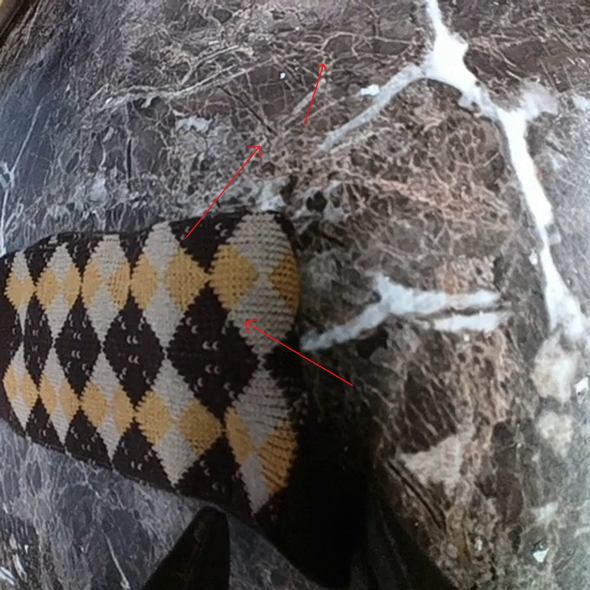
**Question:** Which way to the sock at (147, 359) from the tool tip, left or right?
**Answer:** left

